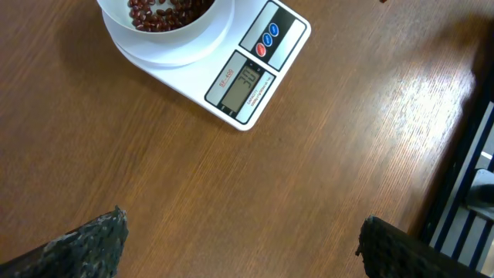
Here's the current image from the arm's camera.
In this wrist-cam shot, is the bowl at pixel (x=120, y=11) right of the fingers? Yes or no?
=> No.
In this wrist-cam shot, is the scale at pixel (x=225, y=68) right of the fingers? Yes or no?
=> No.
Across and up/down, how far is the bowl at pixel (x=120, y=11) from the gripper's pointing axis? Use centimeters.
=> 12.6 cm to the left and 7.8 cm up.
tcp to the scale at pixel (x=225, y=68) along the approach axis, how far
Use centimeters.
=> 21.5 cm.
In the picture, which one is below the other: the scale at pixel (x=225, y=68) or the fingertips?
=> The fingertips.
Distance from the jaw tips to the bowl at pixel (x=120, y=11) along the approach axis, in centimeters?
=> 20.8 cm.
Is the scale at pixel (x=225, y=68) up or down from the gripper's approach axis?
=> Up.
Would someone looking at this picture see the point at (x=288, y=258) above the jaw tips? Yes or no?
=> No.
